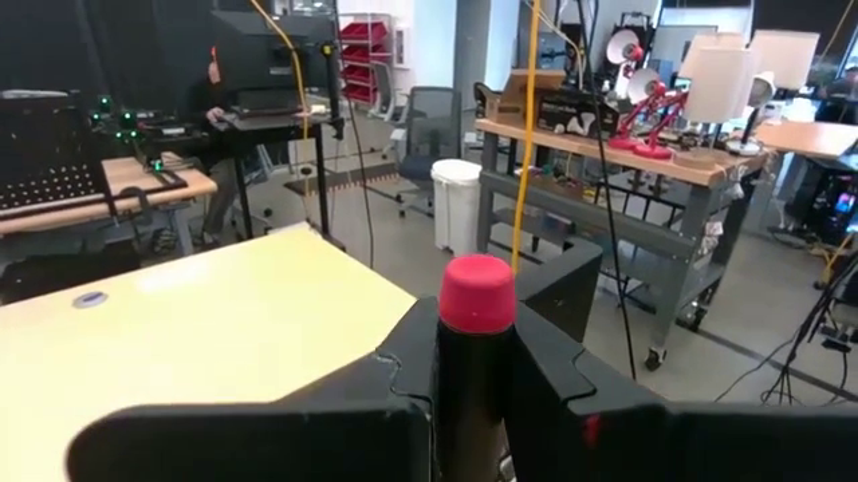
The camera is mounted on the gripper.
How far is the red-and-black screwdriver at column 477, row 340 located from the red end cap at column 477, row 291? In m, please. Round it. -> 0.01
